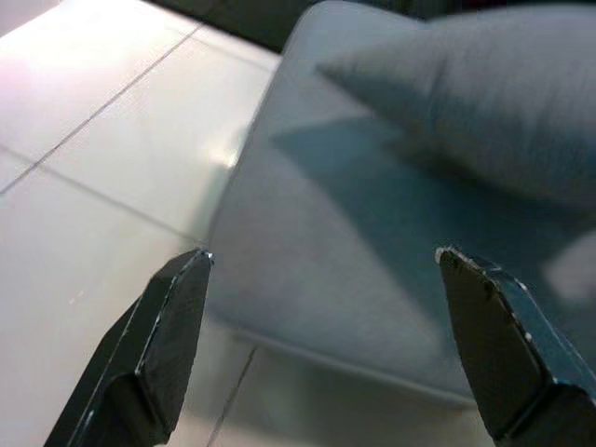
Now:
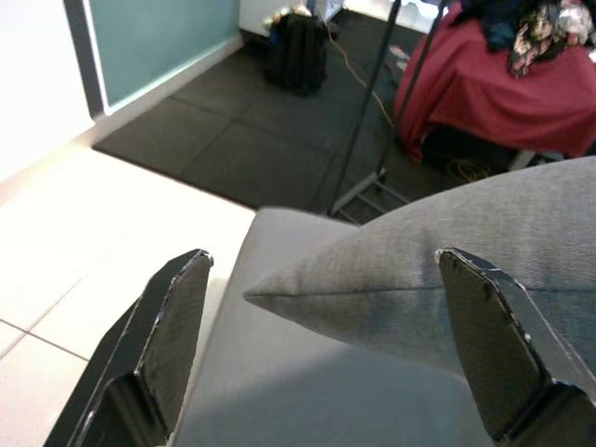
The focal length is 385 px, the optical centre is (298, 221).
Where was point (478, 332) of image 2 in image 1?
on the gripper
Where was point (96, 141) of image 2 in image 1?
out of view
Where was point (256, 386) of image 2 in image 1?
[330, 167]
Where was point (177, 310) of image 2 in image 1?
on the gripper
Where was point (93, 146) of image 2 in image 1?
out of view
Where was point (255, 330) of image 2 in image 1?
[324, 111]
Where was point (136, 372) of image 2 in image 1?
on the gripper
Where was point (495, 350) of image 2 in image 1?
on the gripper
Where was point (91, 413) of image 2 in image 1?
on the gripper
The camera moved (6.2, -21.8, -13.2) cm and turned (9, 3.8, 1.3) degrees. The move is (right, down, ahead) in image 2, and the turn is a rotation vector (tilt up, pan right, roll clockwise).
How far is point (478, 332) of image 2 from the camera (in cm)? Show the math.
Same point in image 1: it moves with the camera, so can't triangulate
Estimated depth ≈ 8.8 cm
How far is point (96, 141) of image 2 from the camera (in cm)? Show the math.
Same point in image 1: out of view, so can't triangulate
Estimated depth ≈ 133.1 cm
